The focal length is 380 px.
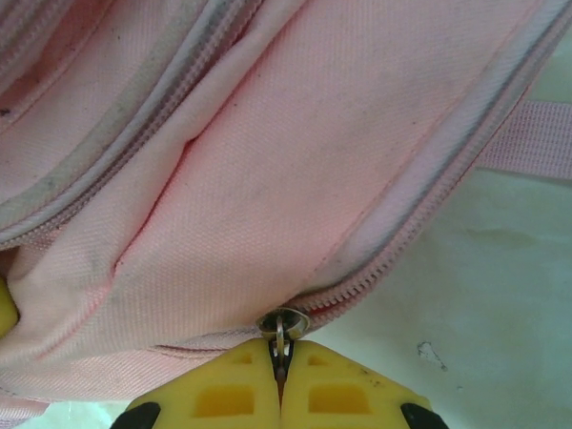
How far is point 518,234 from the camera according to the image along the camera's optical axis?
0.414 feet

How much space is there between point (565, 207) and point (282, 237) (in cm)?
9.7

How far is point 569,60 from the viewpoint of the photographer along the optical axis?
11.4 cm

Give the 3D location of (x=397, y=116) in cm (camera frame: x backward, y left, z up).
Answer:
(-10.0, -2.9, 2.6)

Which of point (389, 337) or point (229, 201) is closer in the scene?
point (229, 201)

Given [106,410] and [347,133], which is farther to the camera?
[106,410]

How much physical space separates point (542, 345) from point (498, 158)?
62 mm

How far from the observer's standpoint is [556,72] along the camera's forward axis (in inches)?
4.57

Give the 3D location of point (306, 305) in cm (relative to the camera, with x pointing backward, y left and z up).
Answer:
(-10.2, -0.6, -2.5)

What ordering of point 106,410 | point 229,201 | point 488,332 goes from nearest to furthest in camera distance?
1. point 229,201
2. point 488,332
3. point 106,410

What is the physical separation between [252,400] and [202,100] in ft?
0.217

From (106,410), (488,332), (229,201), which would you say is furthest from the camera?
(106,410)

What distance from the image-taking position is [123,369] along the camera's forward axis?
0.114 metres

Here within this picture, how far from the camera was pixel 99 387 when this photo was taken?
0.118 metres

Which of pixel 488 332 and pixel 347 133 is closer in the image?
pixel 347 133

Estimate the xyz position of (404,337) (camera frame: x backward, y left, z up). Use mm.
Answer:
(-132, -42, -44)

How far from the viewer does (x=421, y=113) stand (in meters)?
0.101

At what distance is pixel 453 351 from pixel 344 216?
2.66 inches

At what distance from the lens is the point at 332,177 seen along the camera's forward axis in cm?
9.9

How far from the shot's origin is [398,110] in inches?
3.91

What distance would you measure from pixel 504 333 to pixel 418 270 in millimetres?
34

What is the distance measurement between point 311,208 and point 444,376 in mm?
80

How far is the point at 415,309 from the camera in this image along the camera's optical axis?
0.133 m
